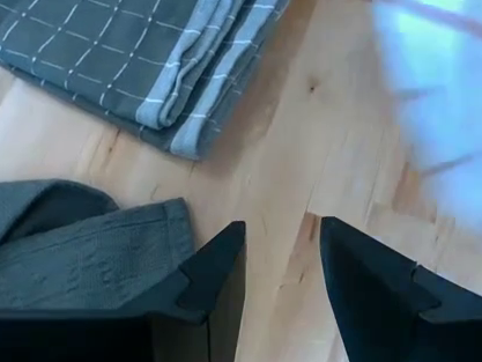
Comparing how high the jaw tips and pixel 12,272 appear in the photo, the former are higher.
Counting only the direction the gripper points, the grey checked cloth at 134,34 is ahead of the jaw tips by 22.0 cm.
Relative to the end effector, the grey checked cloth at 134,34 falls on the left.
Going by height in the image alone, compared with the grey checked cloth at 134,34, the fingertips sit lower.
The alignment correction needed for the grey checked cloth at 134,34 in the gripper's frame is 10.7 cm left and 5.6 cm up.
